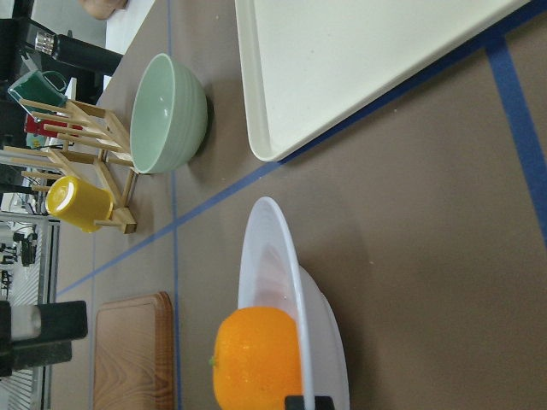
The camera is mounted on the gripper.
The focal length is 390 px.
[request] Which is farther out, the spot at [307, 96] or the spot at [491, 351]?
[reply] the spot at [307, 96]
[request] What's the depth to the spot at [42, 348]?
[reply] 22.0 cm
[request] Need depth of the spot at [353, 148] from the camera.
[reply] 27.0 cm
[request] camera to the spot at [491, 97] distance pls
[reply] 19.9 cm
